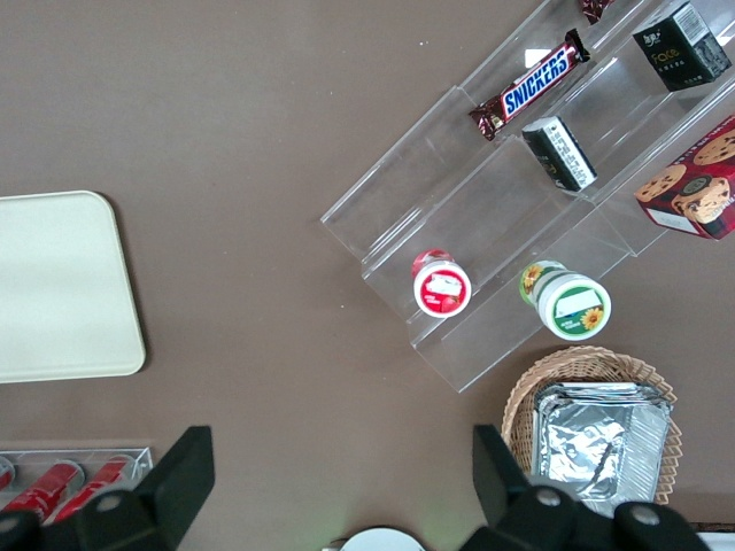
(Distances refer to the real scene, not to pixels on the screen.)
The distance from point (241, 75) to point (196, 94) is 0.061 m.
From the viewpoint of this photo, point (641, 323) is 0.612 m away.
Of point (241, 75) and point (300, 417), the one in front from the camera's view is point (241, 75).
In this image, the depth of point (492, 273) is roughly 0.583 m.
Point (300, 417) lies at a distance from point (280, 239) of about 0.265 m.
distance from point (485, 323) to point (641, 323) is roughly 0.229 m
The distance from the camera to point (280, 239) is 0.601 m.
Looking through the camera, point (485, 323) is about 0.556 m away.
